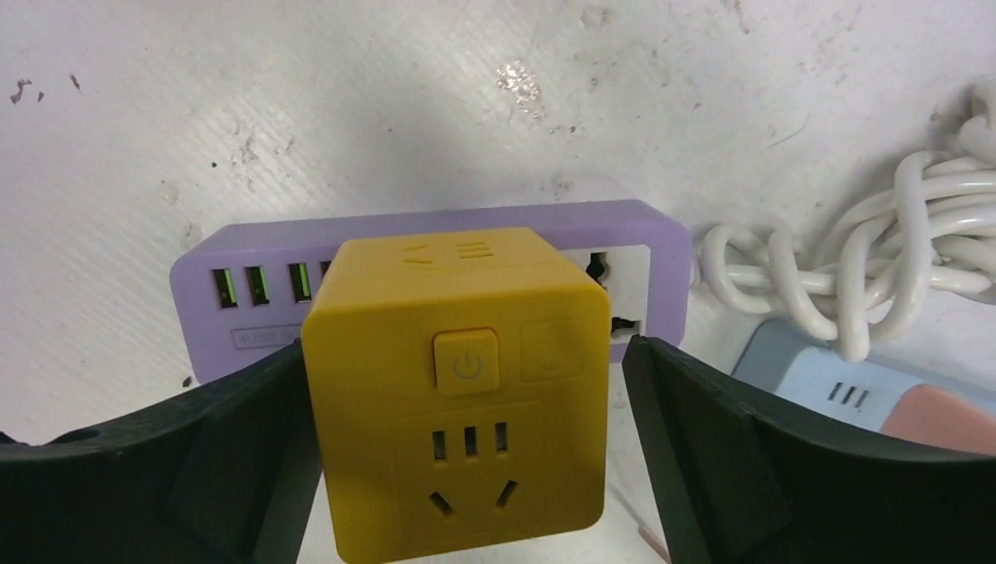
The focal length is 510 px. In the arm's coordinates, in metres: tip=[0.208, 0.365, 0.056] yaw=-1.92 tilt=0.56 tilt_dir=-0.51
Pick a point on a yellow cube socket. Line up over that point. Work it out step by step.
Yellow cube socket: at (455, 334)
Going straight down, the gripper lands at: (483, 343)
Error right in the image: about -0.010 m
Error up in the image: about 0.024 m
Image right, in the arm's axes = (cos(yaw), sin(yaw)) = (cos(-1.92), sin(-1.92)) = (-0.342, -0.940)
Image up, in the arm's axes = (-sin(yaw), cos(yaw)) = (0.940, -0.342)
Move = error right * image right + error up * image up = -0.010 * (-0.342, -0.940) + 0.024 * (0.940, -0.342) = (0.026, 0.001) m
Goal = tip + move = (0.208, 0.365) + (0.026, 0.001) = (0.234, 0.366) m
Length of the move = sqrt(0.026^2 + 0.001^2) = 0.026 m
Lined up to begin with (within 0.02 m)? 0.026 >= 0.02, so no
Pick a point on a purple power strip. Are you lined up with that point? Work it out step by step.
Purple power strip: at (236, 334)
Going straight down, the gripper lands at: (483, 343)
Error right in the image: about -0.074 m
Error up in the image: about 0.001 m
Image right, in the arm's axes = (cos(yaw), sin(yaw)) = (cos(-1.92), sin(-1.92)) = (-0.342, -0.940)
Image up, in the arm's axes = (-sin(yaw), cos(yaw)) = (0.940, -0.342)
Move = error right * image right + error up * image up = -0.074 * (-0.342, -0.940) + 0.001 * (0.940, -0.342) = (0.026, 0.069) m
Goal = tip + move = (0.208, 0.365) + (0.026, 0.069) = (0.234, 0.434) m
Length of the move = sqrt(0.026^2 + 0.069^2) = 0.074 m
Lined up (within 0.02 m)? 0.074 >= 0.02, so no
